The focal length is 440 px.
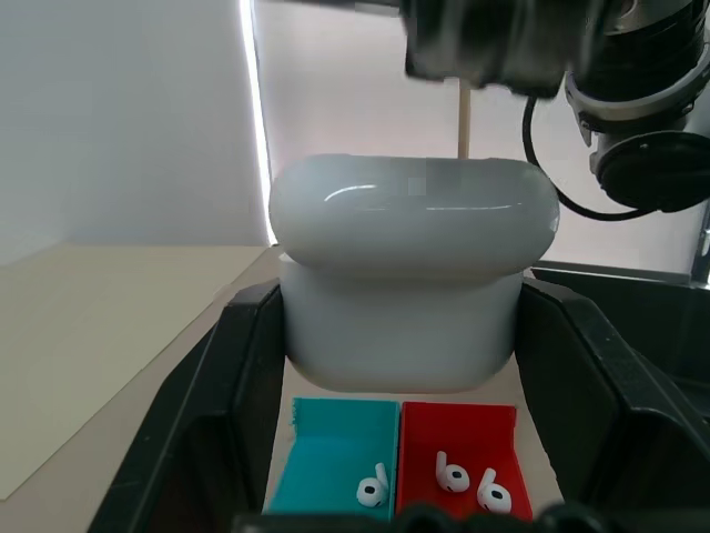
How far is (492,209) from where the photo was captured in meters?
0.07

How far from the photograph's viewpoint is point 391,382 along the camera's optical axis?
0.09 m

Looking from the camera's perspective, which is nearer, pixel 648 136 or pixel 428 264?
pixel 428 264

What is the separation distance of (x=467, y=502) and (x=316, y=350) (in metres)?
0.20

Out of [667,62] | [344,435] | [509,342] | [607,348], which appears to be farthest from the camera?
[344,435]

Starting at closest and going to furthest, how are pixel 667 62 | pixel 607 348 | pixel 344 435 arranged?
pixel 607 348
pixel 667 62
pixel 344 435

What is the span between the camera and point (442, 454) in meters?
0.27

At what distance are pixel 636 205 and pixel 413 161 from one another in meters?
0.25

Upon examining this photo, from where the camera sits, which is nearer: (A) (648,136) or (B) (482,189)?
(B) (482,189)

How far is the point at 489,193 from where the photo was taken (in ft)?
0.24

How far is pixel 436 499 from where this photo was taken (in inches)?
9.74

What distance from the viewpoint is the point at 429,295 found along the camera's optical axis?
84mm

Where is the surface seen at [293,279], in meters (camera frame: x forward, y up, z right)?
(0.087, -0.003, -0.013)

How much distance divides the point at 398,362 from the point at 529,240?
35mm

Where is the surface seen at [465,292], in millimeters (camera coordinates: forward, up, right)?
(83, -5, 21)

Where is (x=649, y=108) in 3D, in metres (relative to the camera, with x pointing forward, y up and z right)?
(0.225, 0.082, 0.152)

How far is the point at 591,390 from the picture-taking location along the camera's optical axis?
64 mm

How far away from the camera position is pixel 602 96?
23.1cm

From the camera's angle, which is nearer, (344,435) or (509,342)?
(509,342)

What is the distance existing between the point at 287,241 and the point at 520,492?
0.793ft

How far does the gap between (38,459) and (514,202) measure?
0.37 m

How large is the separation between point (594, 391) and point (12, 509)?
1.129 feet

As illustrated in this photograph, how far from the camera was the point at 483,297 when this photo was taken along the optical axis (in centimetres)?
8.4
